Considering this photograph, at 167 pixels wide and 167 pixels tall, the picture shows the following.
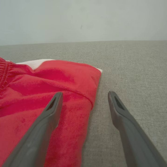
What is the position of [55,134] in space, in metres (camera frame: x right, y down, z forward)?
(-0.024, 0.044, 0.096)

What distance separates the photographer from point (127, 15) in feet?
1.45

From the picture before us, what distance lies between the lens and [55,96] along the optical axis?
0.340 feet

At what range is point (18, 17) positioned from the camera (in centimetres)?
51.2

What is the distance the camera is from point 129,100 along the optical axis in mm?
154

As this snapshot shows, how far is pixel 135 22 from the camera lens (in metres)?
0.45

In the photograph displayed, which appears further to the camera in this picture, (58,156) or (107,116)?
(107,116)

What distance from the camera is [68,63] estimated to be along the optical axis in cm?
16.7

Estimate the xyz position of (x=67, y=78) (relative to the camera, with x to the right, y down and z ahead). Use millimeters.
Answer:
(-20, -6, 141)

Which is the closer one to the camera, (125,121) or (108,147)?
(125,121)

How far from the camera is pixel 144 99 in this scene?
0.15 m

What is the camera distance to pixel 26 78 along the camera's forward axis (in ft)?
0.49

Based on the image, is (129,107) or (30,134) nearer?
(30,134)

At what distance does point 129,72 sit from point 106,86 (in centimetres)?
5.5

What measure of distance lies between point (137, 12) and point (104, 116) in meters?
0.46

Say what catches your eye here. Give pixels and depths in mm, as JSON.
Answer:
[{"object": "garment", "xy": [18, 99], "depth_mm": 134}]

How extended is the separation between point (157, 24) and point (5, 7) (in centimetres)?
62.1

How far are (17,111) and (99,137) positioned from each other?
9.7 cm
